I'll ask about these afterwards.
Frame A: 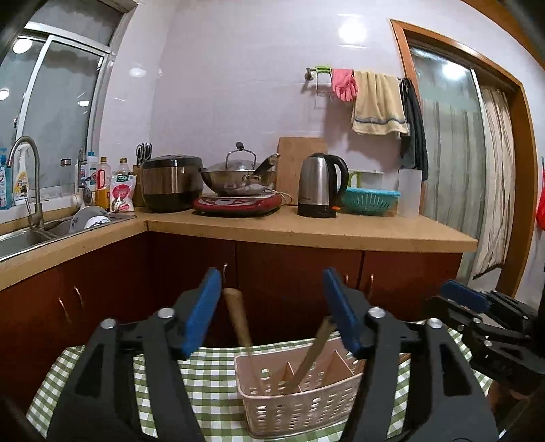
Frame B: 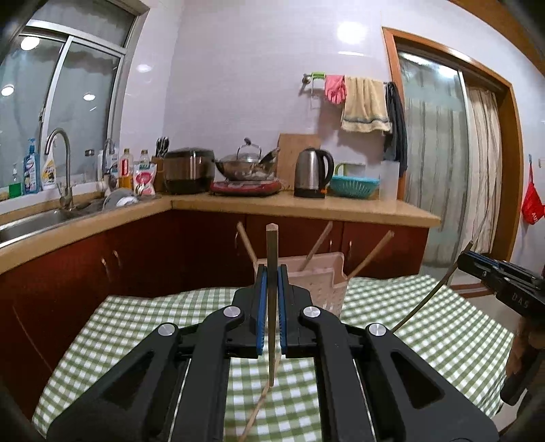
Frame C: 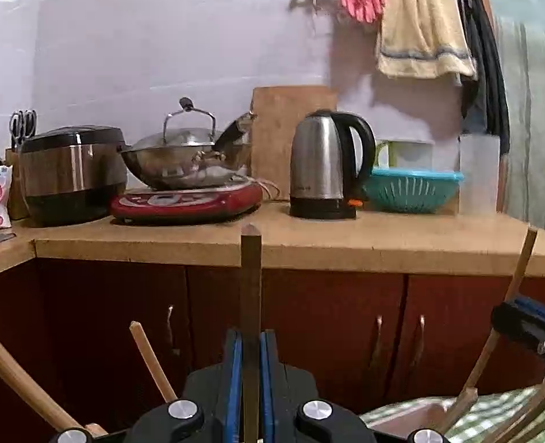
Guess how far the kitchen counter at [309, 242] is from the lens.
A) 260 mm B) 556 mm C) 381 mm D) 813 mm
B) 556 mm
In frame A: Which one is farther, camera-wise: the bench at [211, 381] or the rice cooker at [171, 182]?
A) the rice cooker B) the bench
A) the rice cooker
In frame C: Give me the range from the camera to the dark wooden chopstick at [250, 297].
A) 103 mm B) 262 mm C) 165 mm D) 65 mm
A) 103 mm
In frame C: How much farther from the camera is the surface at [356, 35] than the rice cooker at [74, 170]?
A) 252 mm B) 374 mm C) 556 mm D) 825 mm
A) 252 mm
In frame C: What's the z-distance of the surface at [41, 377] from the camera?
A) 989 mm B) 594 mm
B) 594 mm
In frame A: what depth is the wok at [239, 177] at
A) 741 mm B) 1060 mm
A) 741 mm
